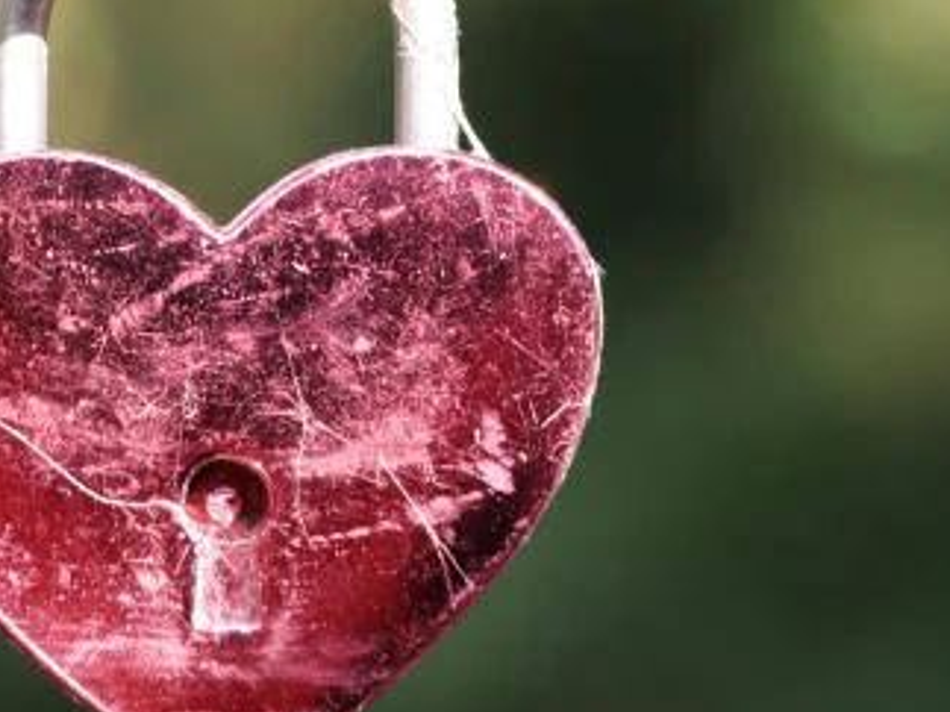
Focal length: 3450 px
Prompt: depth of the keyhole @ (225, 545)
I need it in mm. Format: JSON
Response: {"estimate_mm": 237}

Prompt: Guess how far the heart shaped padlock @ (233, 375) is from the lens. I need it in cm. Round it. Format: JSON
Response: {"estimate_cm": 23}

